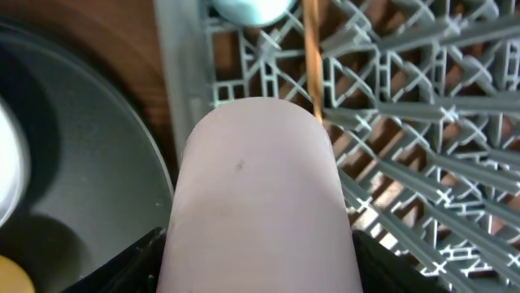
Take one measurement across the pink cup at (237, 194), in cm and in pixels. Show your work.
Actual span ~ 5.5 cm
Endpoints: (175, 194), (342, 194)
Span in pixels = 342 - 175 = 167 px
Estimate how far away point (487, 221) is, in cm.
25.9
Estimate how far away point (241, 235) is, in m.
0.07
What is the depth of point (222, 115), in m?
0.10
